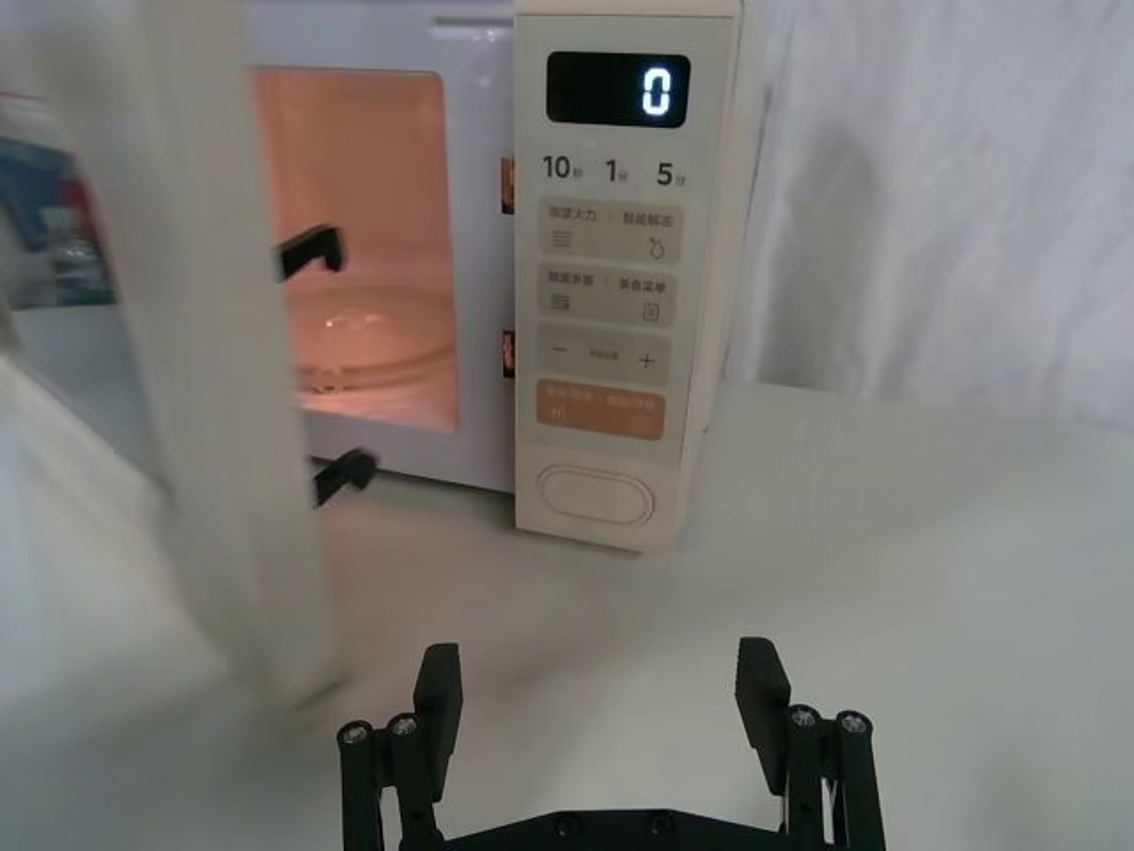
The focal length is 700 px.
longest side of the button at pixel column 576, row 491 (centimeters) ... 5.6
